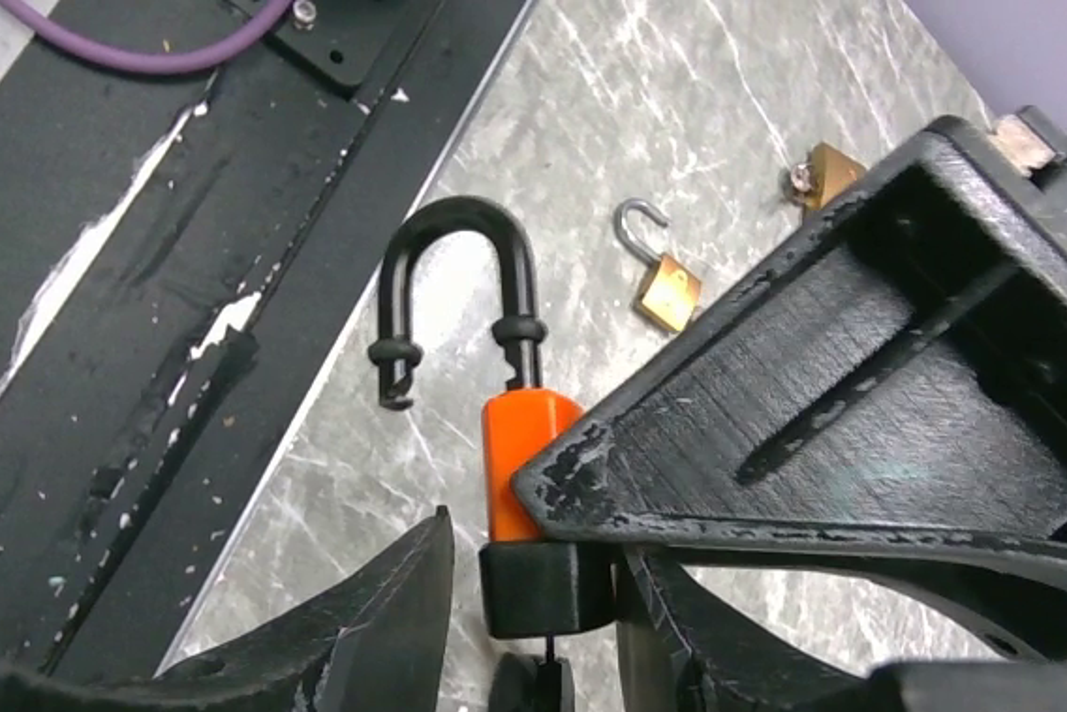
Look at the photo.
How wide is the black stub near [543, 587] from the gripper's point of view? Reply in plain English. The black stub near [543, 587] has a width of 15 millimetres.
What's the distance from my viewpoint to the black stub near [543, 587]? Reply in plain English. The picture puts the black stub near [543, 587] at a depth of 121 millimetres.
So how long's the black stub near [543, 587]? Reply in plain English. Tip to tip, the black stub near [543, 587] measures about 22 millimetres.
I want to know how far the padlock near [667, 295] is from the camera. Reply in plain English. Along the camera's viewing axis, the padlock near [667, 295] is 423 millimetres out.
